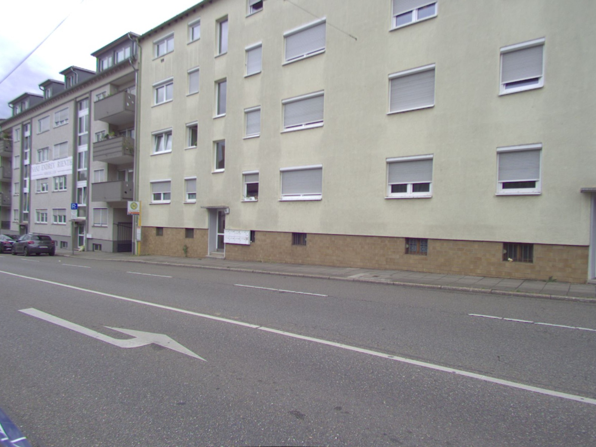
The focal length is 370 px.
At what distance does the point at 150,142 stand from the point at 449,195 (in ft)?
58.5

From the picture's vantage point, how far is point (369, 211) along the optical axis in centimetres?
1364

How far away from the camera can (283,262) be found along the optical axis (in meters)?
16.1

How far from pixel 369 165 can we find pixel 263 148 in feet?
17.7

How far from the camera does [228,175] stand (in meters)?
18.2

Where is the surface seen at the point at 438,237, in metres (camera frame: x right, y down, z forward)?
(4.53, 0.43, 12.15)

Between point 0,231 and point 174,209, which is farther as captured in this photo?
point 0,231

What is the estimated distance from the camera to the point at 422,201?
1249 centimetres

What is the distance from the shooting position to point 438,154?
12.2 meters

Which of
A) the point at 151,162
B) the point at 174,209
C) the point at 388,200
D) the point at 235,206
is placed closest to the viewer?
the point at 388,200

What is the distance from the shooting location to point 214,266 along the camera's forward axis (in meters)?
15.8

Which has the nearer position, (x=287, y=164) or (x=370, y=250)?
(x=370, y=250)

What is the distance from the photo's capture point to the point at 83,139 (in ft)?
95.2

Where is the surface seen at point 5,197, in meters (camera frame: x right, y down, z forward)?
(-31.02, -2.69, 38.12)

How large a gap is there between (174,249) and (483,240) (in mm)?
15627

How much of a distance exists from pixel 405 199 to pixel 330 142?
379cm

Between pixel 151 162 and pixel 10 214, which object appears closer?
pixel 151 162

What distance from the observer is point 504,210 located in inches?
437

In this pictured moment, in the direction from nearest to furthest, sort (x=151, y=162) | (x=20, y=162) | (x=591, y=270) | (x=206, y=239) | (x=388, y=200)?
(x=591, y=270), (x=388, y=200), (x=206, y=239), (x=151, y=162), (x=20, y=162)

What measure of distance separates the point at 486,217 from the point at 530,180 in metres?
1.51

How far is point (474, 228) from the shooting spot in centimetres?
1158

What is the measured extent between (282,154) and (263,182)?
1.56 metres

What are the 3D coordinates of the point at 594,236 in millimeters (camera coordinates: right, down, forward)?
(7631, 331, 9892)
